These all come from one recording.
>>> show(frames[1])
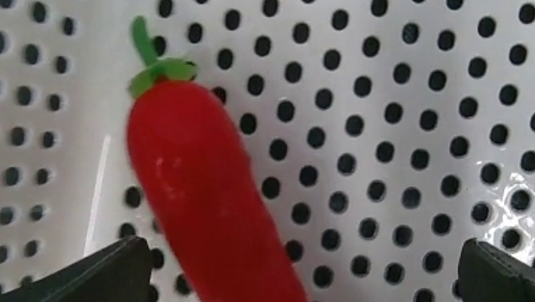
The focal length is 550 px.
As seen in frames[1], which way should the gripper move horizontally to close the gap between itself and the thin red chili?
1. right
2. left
2
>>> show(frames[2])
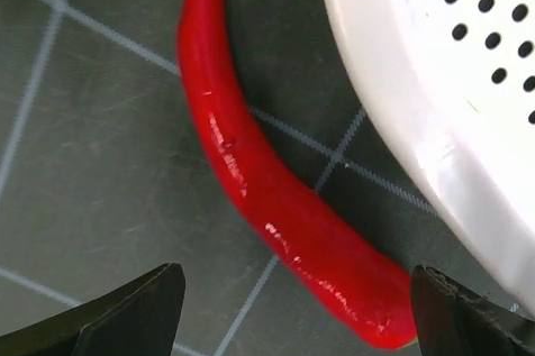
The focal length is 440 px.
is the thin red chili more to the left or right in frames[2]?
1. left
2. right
2
